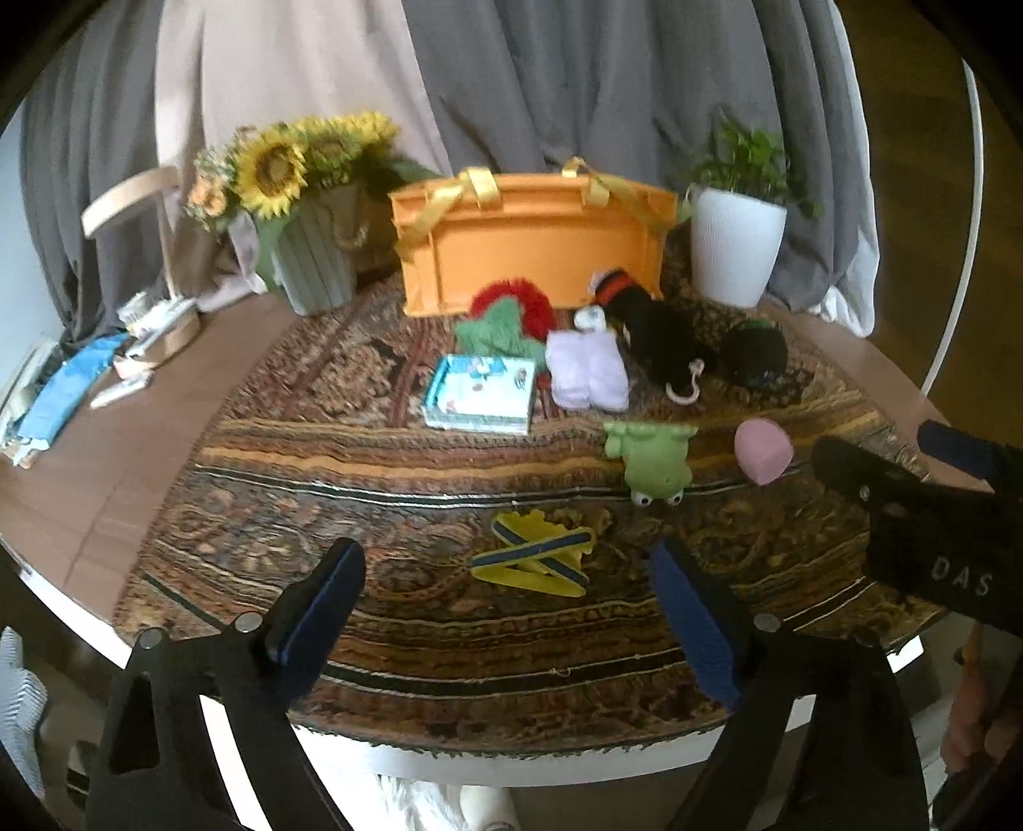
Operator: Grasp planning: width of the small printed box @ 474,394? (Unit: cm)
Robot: around 7.0 cm
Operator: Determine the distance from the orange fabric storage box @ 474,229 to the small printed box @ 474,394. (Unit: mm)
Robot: around 199 mm
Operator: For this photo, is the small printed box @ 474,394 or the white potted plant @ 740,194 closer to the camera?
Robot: the small printed box
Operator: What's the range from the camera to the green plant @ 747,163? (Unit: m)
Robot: around 0.332 m
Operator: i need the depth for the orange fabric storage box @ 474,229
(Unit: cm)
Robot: around 34.7 cm
